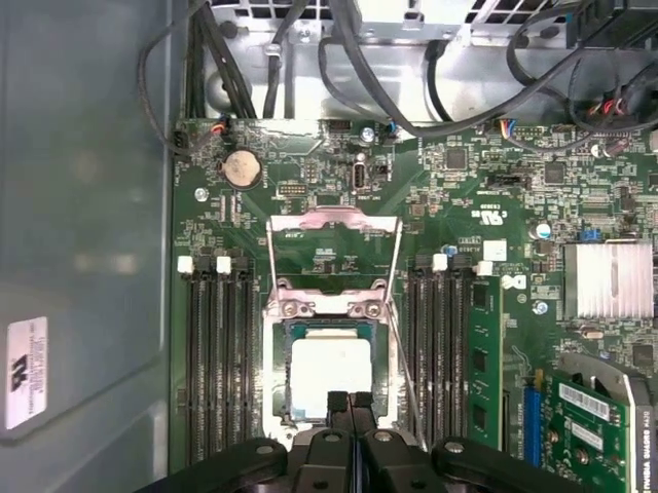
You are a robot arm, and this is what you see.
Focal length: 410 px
Tell me how far it is between the finned heatsink at x=609, y=279 and the point at x=17, y=24. Report lengths in cm. Answer in a sentence.
My estimate is 28 cm.

Is the thin locking lever at x=408, y=377 nearer the camera than the green card at x=592, y=432, or is it the reverse? Answer in a sentence.
That would be the green card.

how far away is the point at x=609, y=423 from the camera in this shot
Report lengths in cm. Answer in a sentence.
The depth is 17 cm.

What's the distance from my viewpoint to the finned heatsink at x=609, y=279, in cm? Answer in a sentence.
I'd say 23 cm.

